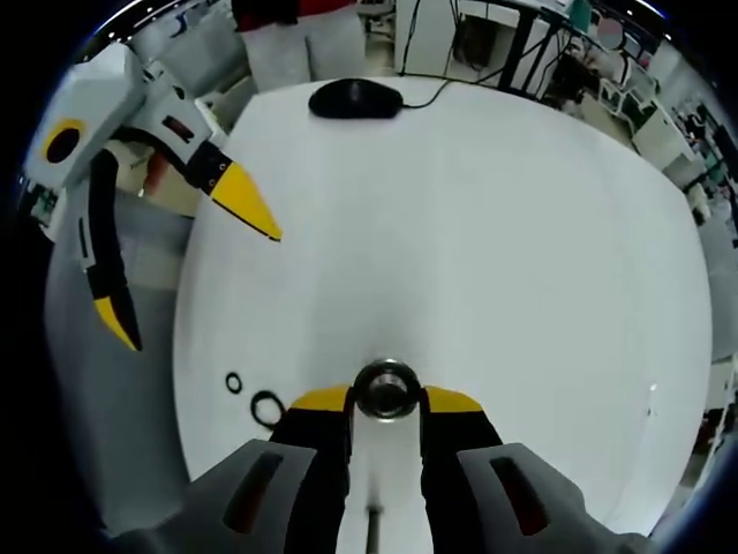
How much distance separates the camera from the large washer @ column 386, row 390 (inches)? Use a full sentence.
In this image, the depth of the large washer @ column 386, row 390 is roughly 4.8 in.
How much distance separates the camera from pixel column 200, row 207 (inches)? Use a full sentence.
In this image, the depth of pixel column 200, row 207 is roughly 8.7 in.
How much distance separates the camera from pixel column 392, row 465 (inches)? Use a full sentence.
In this image, the depth of pixel column 392, row 465 is roughly 6.0 in.
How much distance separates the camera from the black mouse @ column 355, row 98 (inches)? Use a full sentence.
In this image, the depth of the black mouse @ column 355, row 98 is roughly 8.6 in.
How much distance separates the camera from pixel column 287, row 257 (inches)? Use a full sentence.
In this image, the depth of pixel column 287, row 257 is roughly 7.8 in.
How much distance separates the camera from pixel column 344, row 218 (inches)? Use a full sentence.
In this image, the depth of pixel column 344, row 218 is roughly 8.1 in.
